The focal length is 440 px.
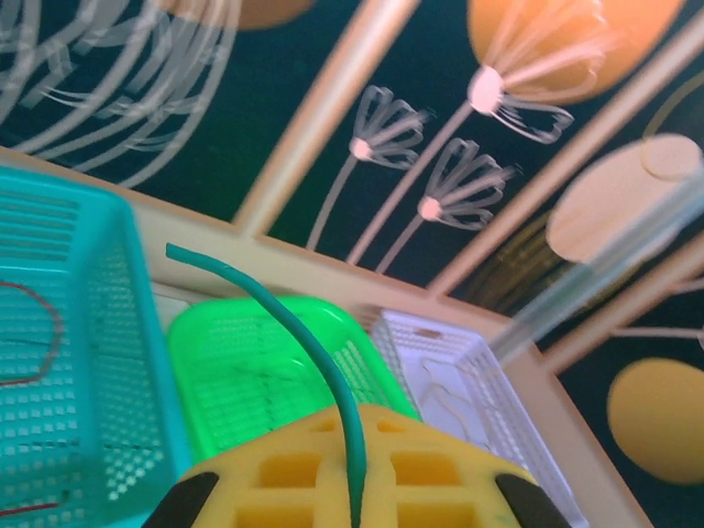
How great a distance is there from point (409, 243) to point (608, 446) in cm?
48.0

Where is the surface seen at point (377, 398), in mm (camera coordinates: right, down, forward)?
(35, 165, 542)

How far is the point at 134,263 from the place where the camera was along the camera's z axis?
1.409 feet

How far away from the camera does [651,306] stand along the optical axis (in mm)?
722

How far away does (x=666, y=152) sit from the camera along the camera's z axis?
0.647 metres

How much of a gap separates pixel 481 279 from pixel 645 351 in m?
0.288

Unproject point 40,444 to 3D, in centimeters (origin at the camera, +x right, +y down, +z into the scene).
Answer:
(-26.4, 15.2, 36.8)

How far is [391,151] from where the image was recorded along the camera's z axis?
0.534 meters

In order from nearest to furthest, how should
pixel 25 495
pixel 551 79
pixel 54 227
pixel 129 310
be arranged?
pixel 25 495, pixel 129 310, pixel 54 227, pixel 551 79

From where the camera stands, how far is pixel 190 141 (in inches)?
18.32

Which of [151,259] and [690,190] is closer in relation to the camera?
[151,259]

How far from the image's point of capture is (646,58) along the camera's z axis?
0.526 meters

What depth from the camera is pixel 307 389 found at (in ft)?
1.904

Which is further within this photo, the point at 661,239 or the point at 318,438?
the point at 661,239

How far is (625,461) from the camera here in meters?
0.692

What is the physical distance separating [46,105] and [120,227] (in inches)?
5.12

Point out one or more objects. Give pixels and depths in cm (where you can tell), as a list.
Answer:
- red wire (58, 327)
- green cable (288, 319)
- tan wire (455, 414)
- teal basket (132, 363): 38.9 cm

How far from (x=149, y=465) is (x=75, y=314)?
0.694ft
